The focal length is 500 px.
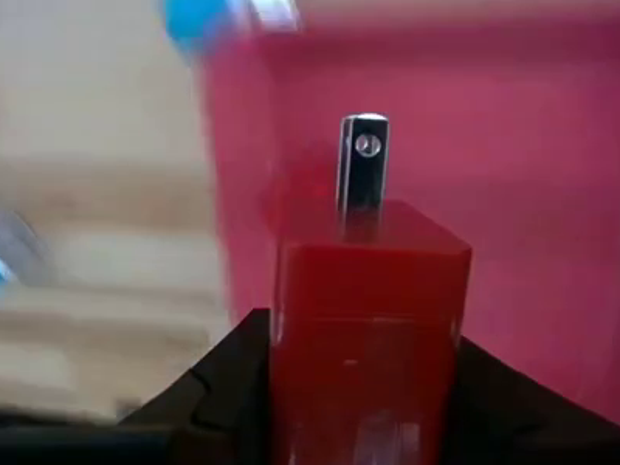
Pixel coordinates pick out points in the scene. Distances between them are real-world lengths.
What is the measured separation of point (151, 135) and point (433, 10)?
147 millimetres

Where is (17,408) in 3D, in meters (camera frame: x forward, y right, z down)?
(0.340, -0.205, 0.123)

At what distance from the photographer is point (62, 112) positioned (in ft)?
0.83

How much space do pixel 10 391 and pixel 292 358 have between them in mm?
344

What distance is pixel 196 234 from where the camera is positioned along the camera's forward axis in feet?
0.90

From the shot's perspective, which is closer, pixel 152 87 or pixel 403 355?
pixel 403 355

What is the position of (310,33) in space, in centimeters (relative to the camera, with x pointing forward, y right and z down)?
(23.0, 0.0, -9.0)

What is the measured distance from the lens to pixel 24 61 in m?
0.25

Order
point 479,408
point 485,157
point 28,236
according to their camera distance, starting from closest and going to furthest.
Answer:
point 479,408 < point 485,157 < point 28,236

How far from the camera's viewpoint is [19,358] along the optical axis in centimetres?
32.2

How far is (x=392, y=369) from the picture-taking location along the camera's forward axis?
73 millimetres

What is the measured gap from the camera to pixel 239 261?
0.28 metres

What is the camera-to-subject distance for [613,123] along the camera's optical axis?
0.764 ft

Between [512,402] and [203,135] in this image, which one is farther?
[203,135]

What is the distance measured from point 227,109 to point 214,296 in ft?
0.35

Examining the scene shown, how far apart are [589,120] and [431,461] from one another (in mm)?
207

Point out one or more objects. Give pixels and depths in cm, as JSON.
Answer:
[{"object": "red charger block", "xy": [371, 335], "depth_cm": 7.2}, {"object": "red tray", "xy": [569, 196], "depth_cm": 24.8}]

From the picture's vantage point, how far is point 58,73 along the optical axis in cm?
24.7
